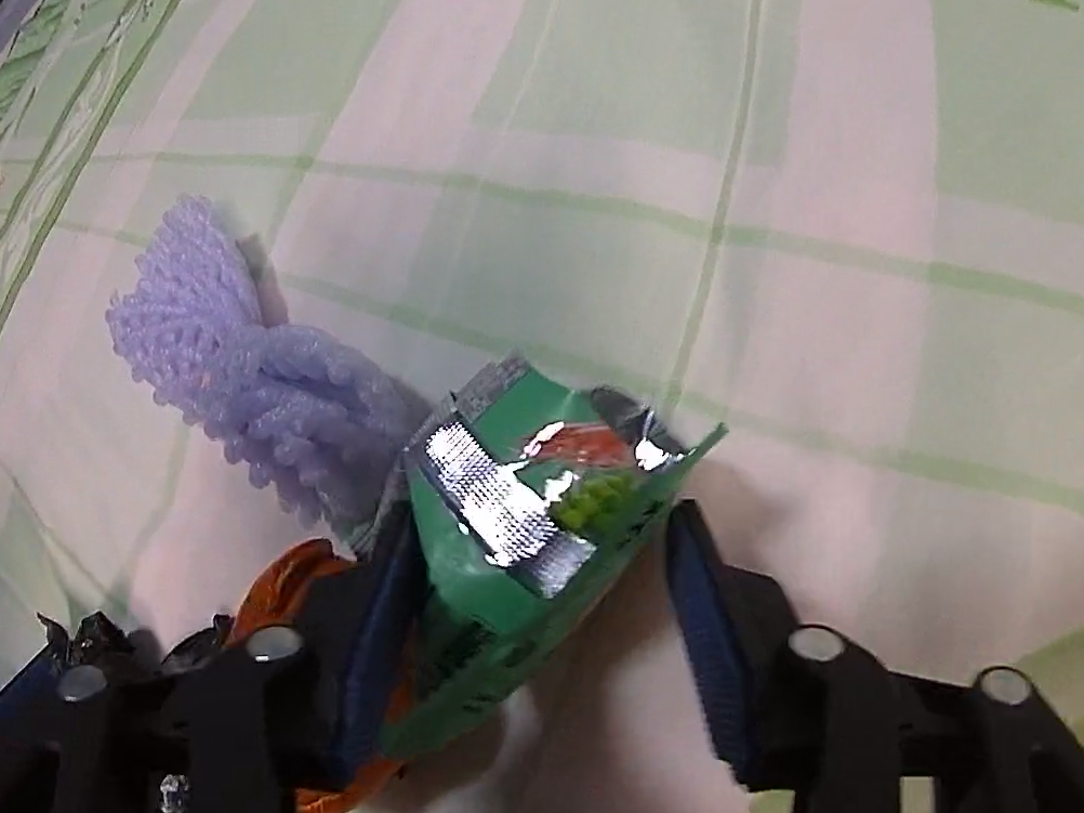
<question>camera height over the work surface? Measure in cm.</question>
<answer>14.4 centimetres</answer>
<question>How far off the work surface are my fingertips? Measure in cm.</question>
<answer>1.8 centimetres</answer>
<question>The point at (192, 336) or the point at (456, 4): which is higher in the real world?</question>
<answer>The point at (192, 336)</answer>
